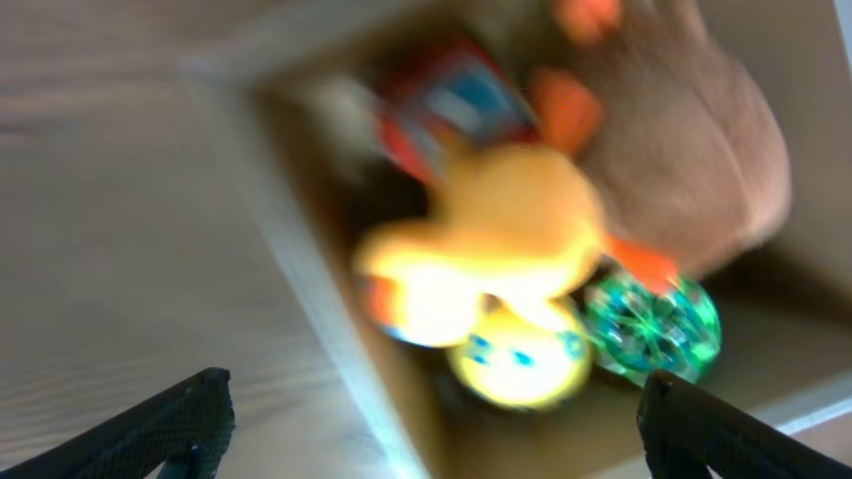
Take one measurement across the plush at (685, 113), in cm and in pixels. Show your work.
Physical size ≈ 7.3 cm
Edges: (579, 162), (753, 83)
Size in the image = √((753 − 579)² + (162 − 83)²) = 191 px
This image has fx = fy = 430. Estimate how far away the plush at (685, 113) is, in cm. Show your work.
Depth = focal length × physical size / size in the image = 430 × 7.3 / 191 = 16.4 cm
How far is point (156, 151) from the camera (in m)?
0.233
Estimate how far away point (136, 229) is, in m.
0.240
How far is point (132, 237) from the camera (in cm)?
24.1
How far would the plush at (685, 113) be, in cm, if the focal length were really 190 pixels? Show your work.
Depth = focal length × physical size / size in the image = 190 × 7.3 / 191 = 7.3 cm
